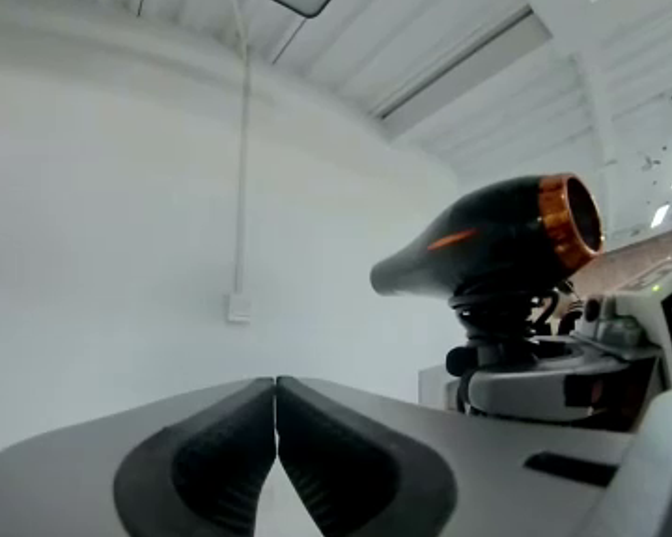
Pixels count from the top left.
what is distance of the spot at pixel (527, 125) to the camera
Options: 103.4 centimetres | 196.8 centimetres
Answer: 196.8 centimetres
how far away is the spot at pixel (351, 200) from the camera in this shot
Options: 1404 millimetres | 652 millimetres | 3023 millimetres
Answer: 1404 millimetres
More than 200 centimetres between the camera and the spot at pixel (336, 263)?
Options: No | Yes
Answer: No
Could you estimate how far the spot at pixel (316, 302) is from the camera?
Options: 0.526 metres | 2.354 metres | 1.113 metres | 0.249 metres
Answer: 1.113 metres
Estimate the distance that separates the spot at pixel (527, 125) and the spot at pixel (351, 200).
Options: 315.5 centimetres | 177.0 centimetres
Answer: 177.0 centimetres
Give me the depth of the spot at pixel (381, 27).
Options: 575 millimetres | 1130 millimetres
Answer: 1130 millimetres
